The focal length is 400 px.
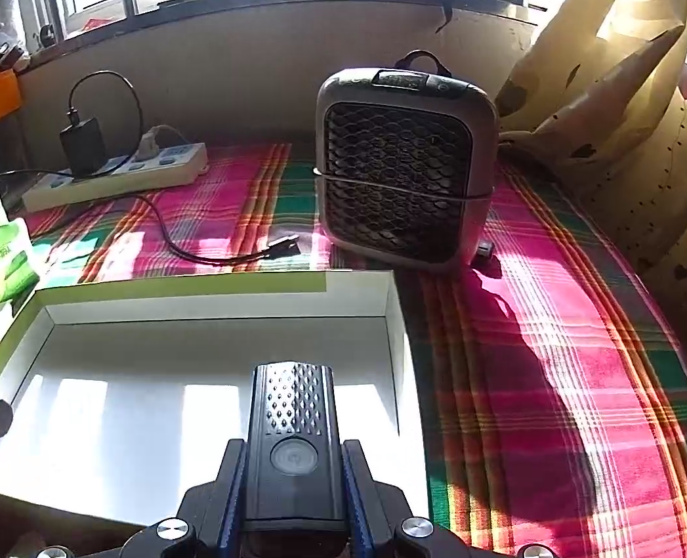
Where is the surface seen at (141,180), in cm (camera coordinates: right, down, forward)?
(-22.4, -12.0, 41.3)

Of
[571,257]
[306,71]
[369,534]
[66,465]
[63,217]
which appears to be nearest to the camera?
[369,534]

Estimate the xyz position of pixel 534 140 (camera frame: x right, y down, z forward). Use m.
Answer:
(0.234, -0.176, 0.435)

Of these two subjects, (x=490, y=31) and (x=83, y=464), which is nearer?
(x=83, y=464)

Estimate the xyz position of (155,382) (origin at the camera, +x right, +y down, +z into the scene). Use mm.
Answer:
(-105, 56, 205)

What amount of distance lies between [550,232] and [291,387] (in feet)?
1.077

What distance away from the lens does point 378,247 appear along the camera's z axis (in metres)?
0.279

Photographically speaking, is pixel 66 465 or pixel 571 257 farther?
pixel 571 257

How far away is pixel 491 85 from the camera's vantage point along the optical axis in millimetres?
506

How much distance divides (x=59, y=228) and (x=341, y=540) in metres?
0.445

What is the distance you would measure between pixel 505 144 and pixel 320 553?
49.3cm

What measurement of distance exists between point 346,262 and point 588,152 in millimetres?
400

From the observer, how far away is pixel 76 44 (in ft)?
1.532

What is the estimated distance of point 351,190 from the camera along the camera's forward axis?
267mm

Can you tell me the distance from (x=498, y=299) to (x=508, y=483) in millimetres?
135

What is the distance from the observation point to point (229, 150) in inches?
20.00

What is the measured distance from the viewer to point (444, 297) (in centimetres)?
26.6

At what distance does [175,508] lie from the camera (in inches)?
5.82

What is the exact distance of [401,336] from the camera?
0.649 feet

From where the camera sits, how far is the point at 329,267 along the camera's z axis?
11.20 inches

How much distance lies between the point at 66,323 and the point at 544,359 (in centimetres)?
32.4

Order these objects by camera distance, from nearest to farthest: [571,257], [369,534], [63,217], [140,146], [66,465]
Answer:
[369,534] < [66,465] < [571,257] < [63,217] < [140,146]
